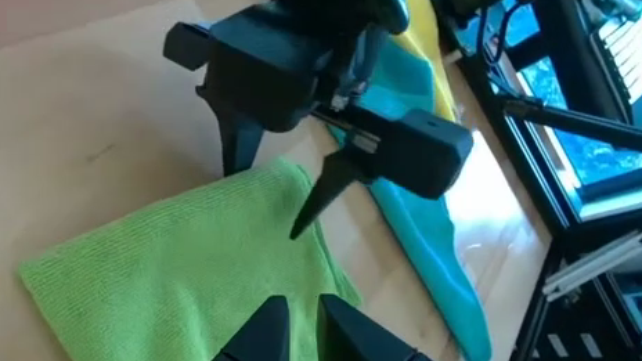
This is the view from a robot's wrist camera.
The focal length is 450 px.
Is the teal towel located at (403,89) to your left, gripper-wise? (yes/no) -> No.
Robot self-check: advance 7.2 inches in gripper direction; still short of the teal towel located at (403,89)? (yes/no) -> Yes.
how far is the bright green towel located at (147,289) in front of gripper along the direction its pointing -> Roughly 5.6 inches.
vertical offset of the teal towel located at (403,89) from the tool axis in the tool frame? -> 1.8 inches up.
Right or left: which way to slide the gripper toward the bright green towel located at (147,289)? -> Left.
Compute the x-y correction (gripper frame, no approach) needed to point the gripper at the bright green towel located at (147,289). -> 2.9 inches to the left, 2.4 inches down.
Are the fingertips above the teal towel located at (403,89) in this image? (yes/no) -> No.
